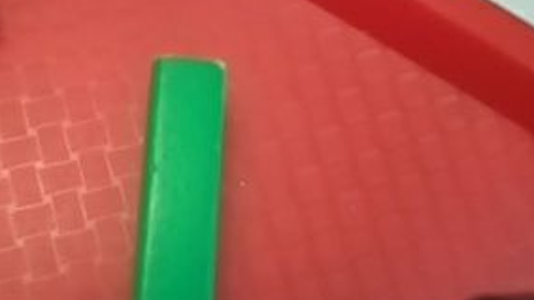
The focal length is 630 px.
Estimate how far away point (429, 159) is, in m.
0.158
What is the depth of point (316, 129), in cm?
15.6
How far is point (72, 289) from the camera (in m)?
0.143
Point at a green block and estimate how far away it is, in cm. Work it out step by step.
Pixel: (178, 214)
Edges: (140, 213), (219, 219)
Span in the image = √((219 − 140)² + (219 − 213)²) = 79 px
True span ≈ 1.6 cm
Depth = focal length × true span / span in the image = 630 × 1.6 / 79 = 12.8 cm
